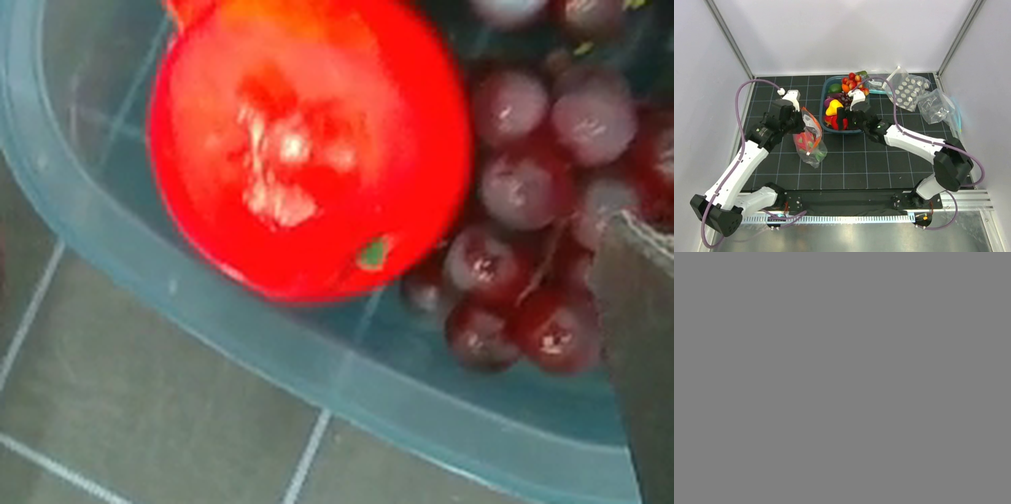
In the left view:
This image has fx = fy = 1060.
Query: is the red tomato @ <308, 133> thinner than 17 cm across
Result: Yes.
Query: Distance of the teal bin @ <52, 122> relative to the red tomato @ <308, 133>? No need to be exact.
Result: 8 cm.
